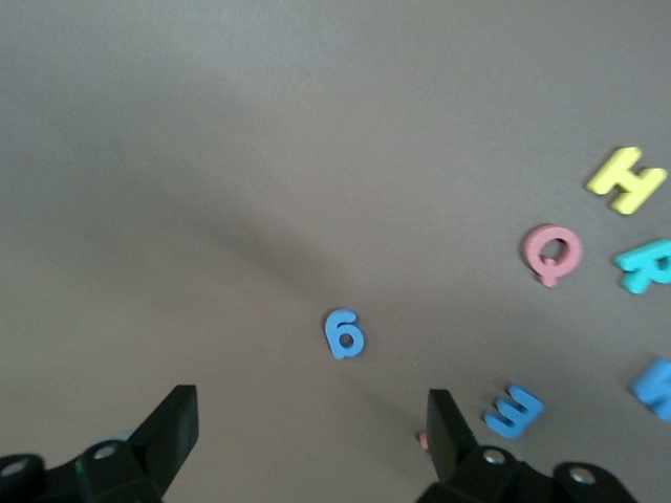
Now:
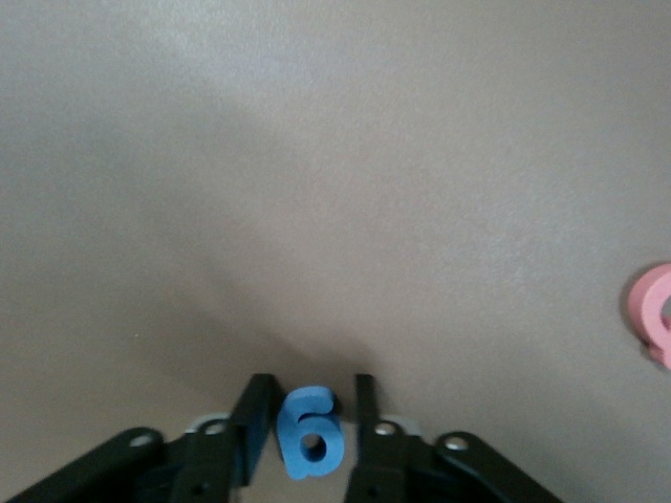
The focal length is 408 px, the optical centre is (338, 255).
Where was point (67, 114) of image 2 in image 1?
[198, 170]
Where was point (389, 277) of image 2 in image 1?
[381, 244]
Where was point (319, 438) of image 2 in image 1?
[349, 336]
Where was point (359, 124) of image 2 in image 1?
[357, 160]
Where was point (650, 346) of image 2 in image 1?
[538, 274]
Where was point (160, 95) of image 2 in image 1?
[246, 155]
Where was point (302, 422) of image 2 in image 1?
[339, 328]
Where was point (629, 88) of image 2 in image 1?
[514, 124]
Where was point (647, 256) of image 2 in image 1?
[533, 221]
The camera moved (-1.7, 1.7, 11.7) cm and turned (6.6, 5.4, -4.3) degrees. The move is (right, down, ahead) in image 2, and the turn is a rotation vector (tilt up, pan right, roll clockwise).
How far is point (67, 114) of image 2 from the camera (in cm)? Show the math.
Match in image 1: (198, 170)
Lens distortion: small
With the camera's turn undone = (198, 170) rotated by (-6.6, -5.4, 4.3) degrees = (162, 204)
Shift in x = 162 − 67 = 95 px
Pixels from centre = 162 − 338 = -176 px
Depth = (focal length × move right − pixels from centre × move ahead) ÷ shift = (408 × (-1.7) − (-176) × 11.7) ÷ 95 = (-693.6 − (-2059.2)) ÷ 95 = 1365.6 ÷ 95 = 14.4 cm
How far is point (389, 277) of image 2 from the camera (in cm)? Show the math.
Match in image 1: (381, 244)
Lens distortion: small
With the camera's turn undone = (381, 244) rotated by (-6.6, -5.4, 4.3) degrees = (341, 293)
Shift in x = 341 − 389 = -48 px
Pixels from centre = 341 − 338 = 3 px
Depth = (focal length × move right − pixels from centre × move ahead) ÷ shift = (408 × (-1.7) − 3 × 11.7) ÷ (-48) = (-693.6 − 35.1) ÷ (-48) = -728.7 ÷ (-48) = 15.2 cm
